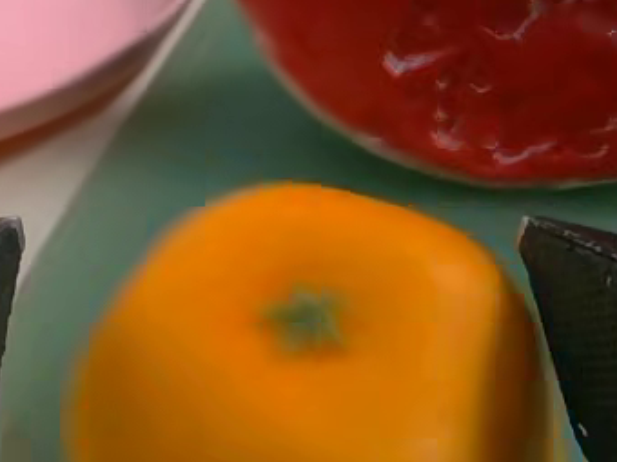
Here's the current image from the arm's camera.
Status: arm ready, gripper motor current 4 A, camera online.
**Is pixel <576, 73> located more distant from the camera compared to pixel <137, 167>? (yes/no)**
no

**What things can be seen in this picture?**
There is an orange fruit with a green stem spot, a shiny red item with a pale rim, part of a pink round object, a green surface, a whitish area and two dark gripper jaws.

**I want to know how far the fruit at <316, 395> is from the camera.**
about 85 mm

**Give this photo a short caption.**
Orange fruit between dark gripper jaws

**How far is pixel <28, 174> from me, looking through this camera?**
about 189 mm

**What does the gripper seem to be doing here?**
It seems to be lining up to grasp the orange fruit between its jaws.

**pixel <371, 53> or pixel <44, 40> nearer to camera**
pixel <371, 53>

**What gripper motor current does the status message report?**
4 A

